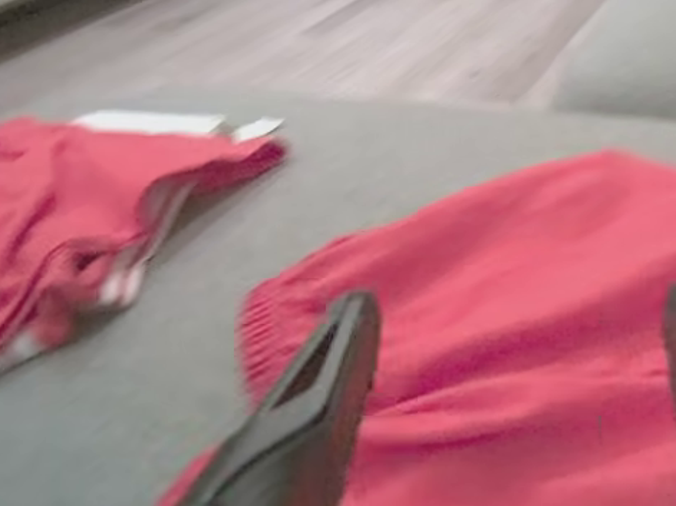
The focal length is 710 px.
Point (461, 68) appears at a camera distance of 1.49 meters.
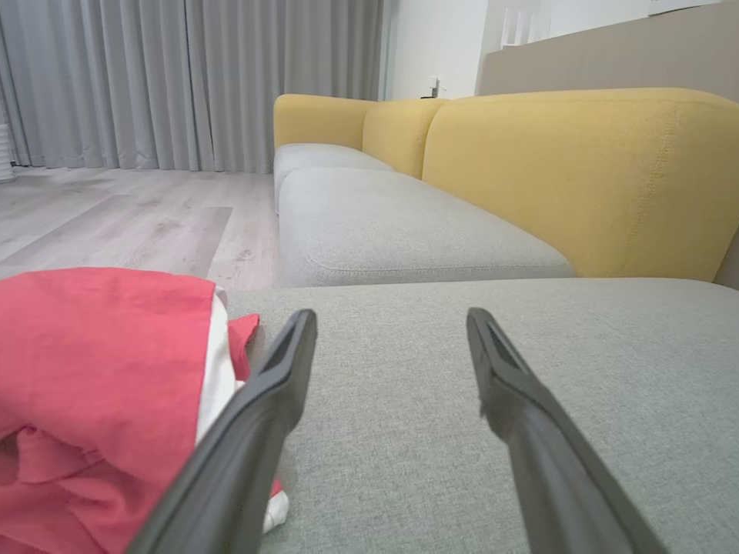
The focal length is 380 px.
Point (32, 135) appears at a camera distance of 2.97 meters.
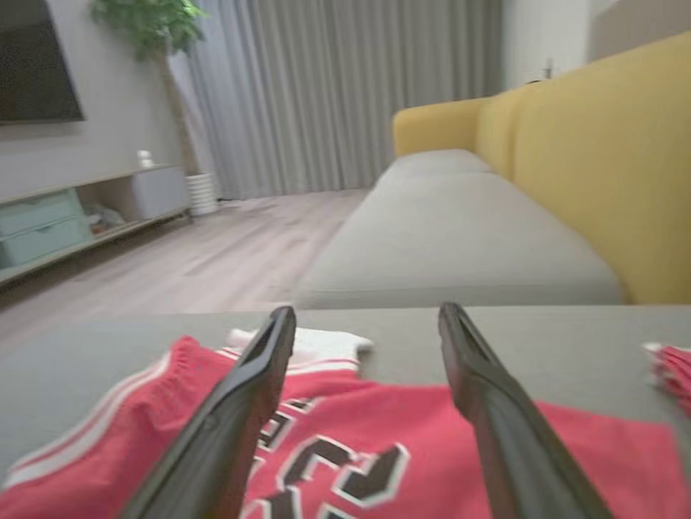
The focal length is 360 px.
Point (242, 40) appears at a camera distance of 3.46 meters.
